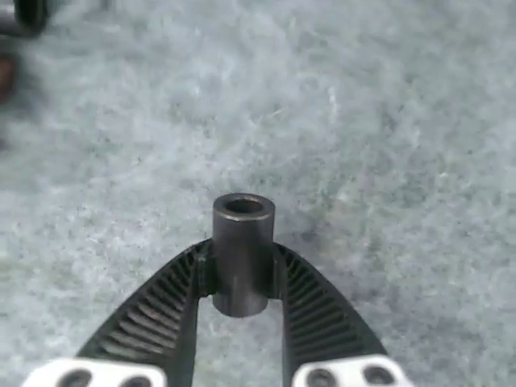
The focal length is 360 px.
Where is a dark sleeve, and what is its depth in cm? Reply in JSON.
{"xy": [243, 230], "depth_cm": 10.4}
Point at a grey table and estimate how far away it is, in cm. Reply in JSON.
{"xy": [387, 121], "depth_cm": 13.1}
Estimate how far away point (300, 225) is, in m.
0.136
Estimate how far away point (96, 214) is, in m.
0.132
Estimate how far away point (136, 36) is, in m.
0.123
